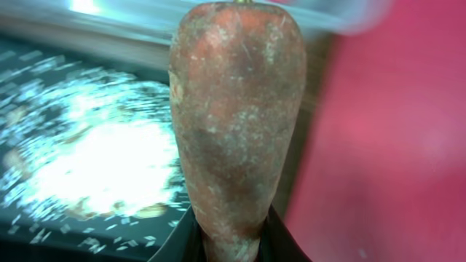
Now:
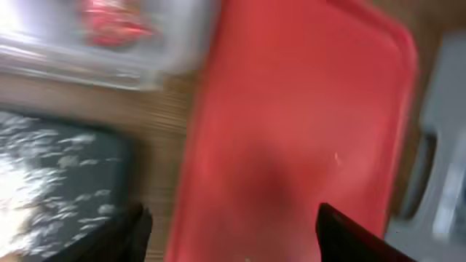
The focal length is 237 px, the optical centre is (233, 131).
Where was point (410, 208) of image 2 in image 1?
out of view
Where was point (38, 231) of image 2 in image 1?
[178, 188]
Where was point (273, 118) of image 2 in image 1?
[409, 98]
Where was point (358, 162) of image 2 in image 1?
out of view
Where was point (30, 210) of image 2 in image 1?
[174, 169]
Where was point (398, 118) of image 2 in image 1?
out of view
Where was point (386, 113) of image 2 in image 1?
out of view
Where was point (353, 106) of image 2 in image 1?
out of view
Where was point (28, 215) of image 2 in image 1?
[172, 172]
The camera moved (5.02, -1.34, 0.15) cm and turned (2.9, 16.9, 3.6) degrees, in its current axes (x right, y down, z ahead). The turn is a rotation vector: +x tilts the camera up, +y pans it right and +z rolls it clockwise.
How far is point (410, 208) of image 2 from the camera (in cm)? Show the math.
Same point in image 1: out of view, so can't triangulate
Depth ≈ 36.1 cm
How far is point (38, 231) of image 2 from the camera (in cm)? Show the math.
Same point in image 1: (178, 188)
Lens distortion: small
Corrected for the turn = (178, 188) rotated by (-2.9, -16.9, -3.6) degrees = (100, 215)
Parallax in x = 100 - 38 = 62 px
Pixels from centre = 100 - 233 = -133 px
Depth = (focal length * move right - pixels from centre * move ahead) / parallax = (237 * 5.02 - (-133) * 0.15) / 62 = (1189.74 - (-19.95)) / 62 = 1209.69 / 62 = 19.5 cm
